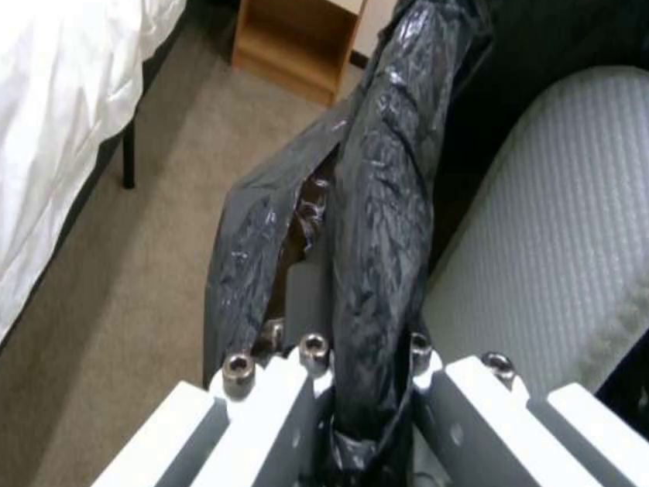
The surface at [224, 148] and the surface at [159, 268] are 37.9 centimetres apart.
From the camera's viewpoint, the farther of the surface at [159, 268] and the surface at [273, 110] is the surface at [273, 110].
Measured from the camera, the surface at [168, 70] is 116.7 centimetres away.
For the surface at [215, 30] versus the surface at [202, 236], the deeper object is the surface at [215, 30].
